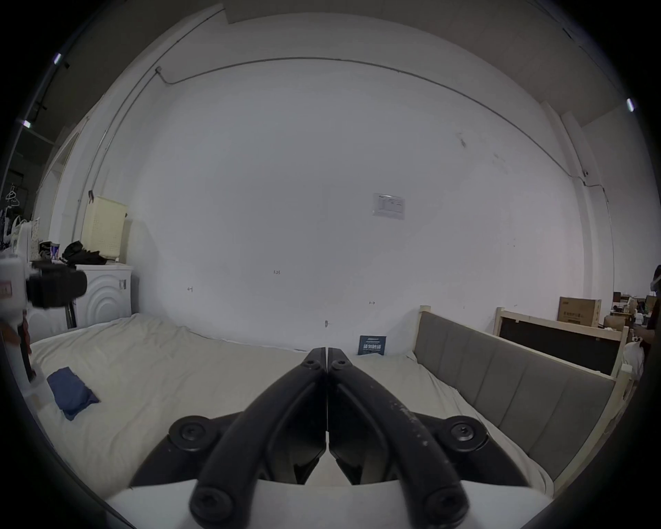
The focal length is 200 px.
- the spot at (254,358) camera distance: 89.8 cm.
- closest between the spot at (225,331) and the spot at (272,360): The spot at (272,360).
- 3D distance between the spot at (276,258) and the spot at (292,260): 9.9 cm.
